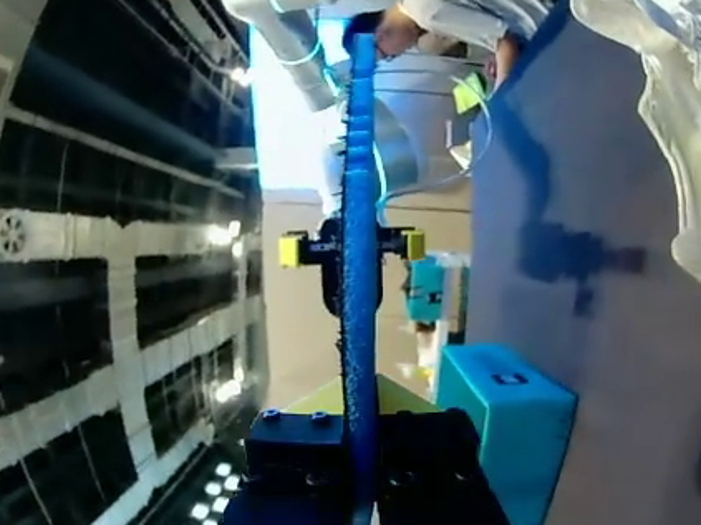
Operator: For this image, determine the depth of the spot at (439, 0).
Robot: 0.83 metres
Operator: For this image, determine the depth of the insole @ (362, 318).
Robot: 0.08 metres
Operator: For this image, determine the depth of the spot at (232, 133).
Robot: 6.05 metres
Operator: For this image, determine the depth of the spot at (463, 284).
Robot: 1.86 metres
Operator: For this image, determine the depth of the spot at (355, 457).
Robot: 0.08 metres
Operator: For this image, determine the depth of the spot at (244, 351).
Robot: 6.72 metres
